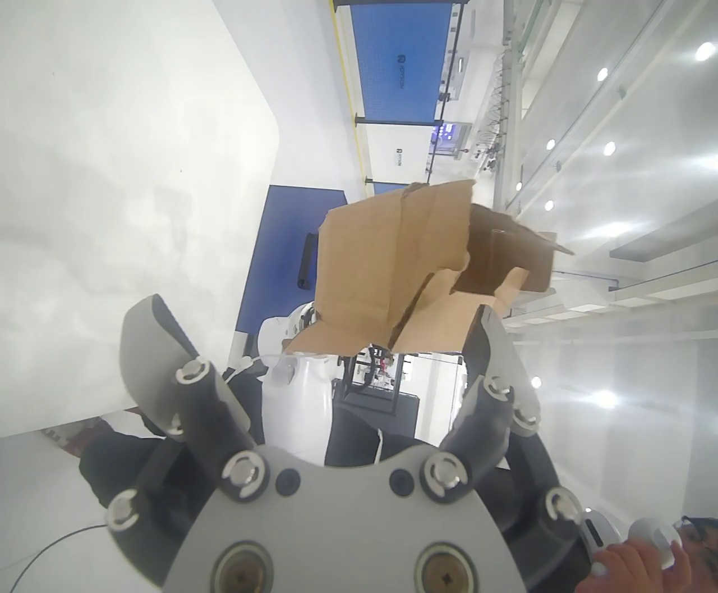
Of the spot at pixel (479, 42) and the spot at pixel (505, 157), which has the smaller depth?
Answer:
the spot at pixel (479, 42)
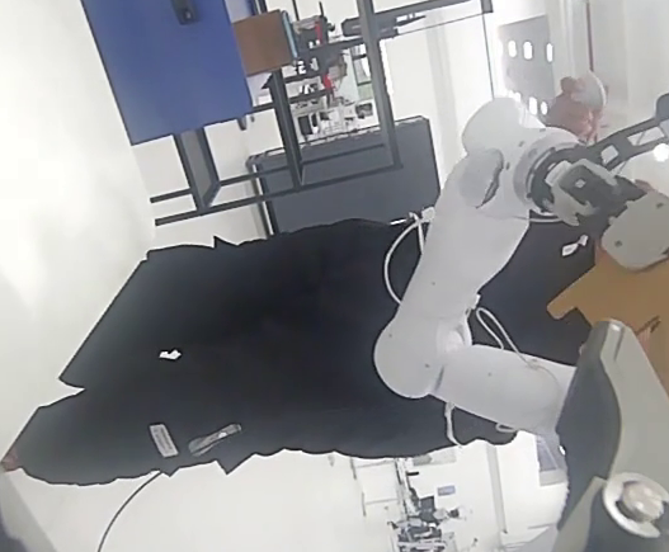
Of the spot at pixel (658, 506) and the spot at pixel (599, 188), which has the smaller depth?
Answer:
the spot at pixel (658, 506)
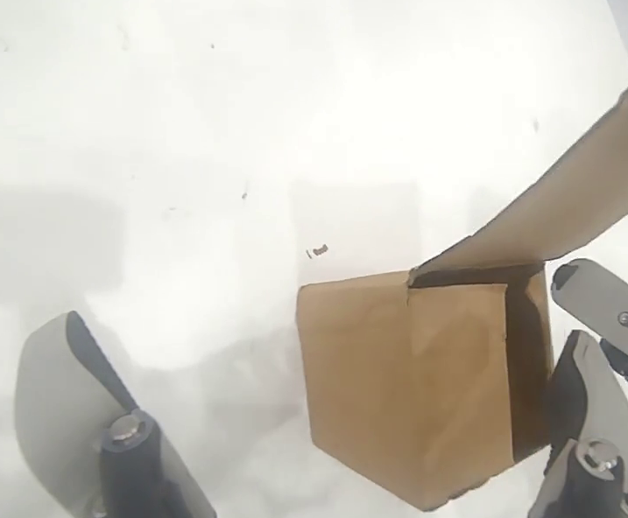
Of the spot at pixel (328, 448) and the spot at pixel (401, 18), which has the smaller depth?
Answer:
the spot at pixel (328, 448)
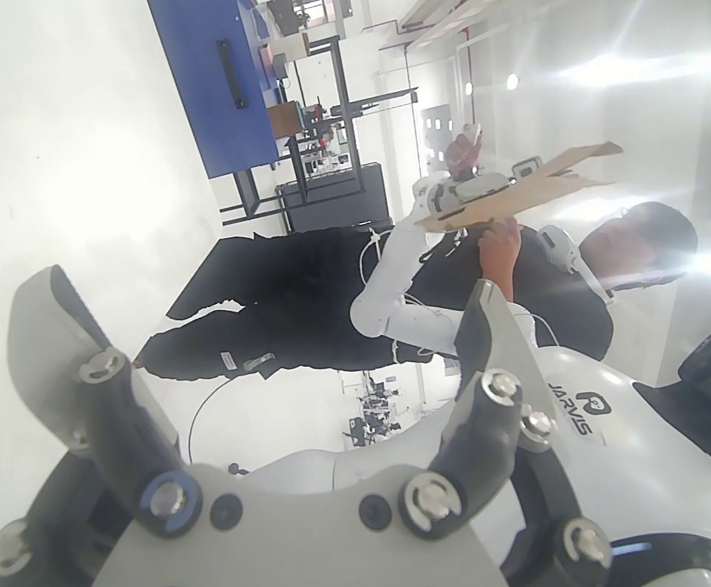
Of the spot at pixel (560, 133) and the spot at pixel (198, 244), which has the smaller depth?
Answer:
the spot at pixel (198, 244)
